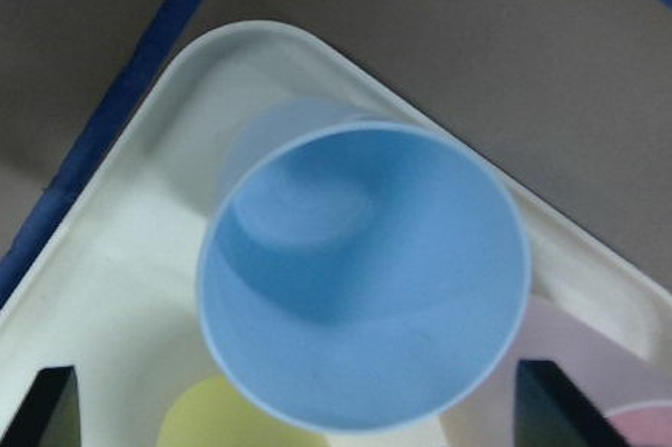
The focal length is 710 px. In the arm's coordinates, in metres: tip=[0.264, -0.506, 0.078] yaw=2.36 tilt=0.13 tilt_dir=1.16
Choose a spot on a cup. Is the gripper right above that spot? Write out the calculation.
Cup: pixel (364, 262)
Going straight down, the gripper lands at: (265, 250)
Gap right in the image ≈ 0.032 m
Gap up in the image ≈ -0.002 m
Image right, in the arm's axes = (cos(yaw), sin(yaw)) = (cos(2.36), sin(2.36)) = (-0.710, 0.704)
Image up, in the arm's axes = (-sin(yaw), cos(yaw)) = (-0.704, -0.710)
Move = gap right * image right + gap up * image up = 0.032 * (-0.710, 0.704) + (-0.002) * (-0.704, -0.710) = (-0.021, 0.024) m
Goal = tip + move = (0.264, -0.506) + (-0.021, 0.024) = (0.243, -0.482) m
Distance to move = sqrt((-0.021)^2 + 0.024^2) = 0.032 m
Lined up (within 0.02 m)? 0.032 >= 0.02, so no
